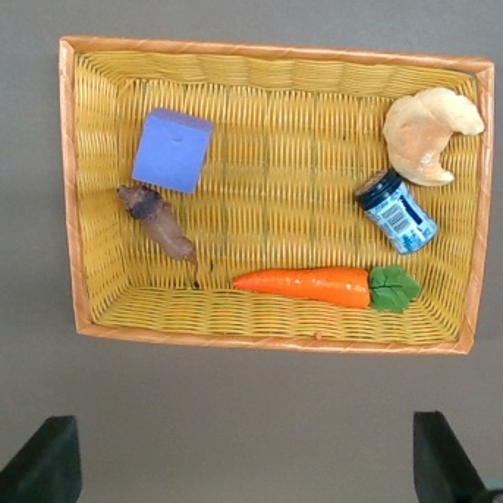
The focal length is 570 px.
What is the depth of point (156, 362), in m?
0.626
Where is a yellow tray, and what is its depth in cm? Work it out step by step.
Pixel: (78, 198)
Endpoints: (64, 187), (489, 209)
Apparent span = √((489 - 64)² + (209 - 187)²) = 426 px
Physical span ≈ 39.7 cm
Depth = focal length × physical span / apparent span = 570 × 39.7 / 426 = 53.1 cm
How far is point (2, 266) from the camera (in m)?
0.607
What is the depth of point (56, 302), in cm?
61.4
